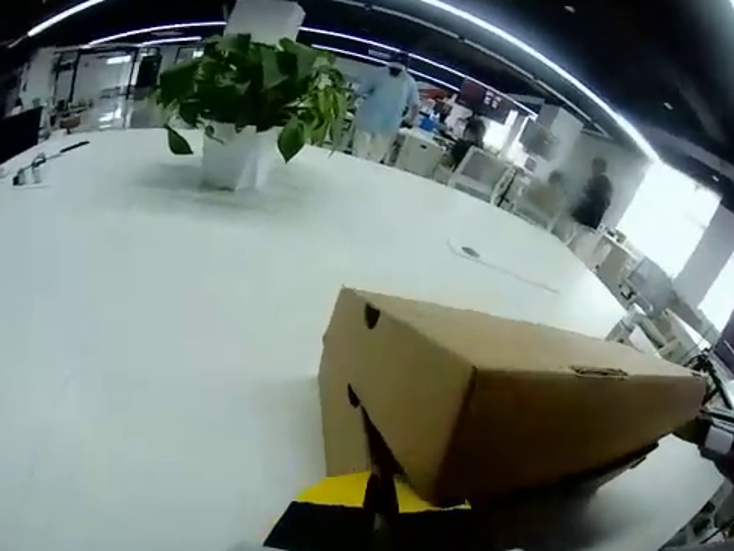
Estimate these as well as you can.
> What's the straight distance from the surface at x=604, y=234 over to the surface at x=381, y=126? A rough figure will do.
129 inches.
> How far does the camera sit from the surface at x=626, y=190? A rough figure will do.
146 inches.
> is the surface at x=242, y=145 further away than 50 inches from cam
No.
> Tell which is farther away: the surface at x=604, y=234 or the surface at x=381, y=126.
The surface at x=604, y=234.
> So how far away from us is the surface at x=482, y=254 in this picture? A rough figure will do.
25 inches.
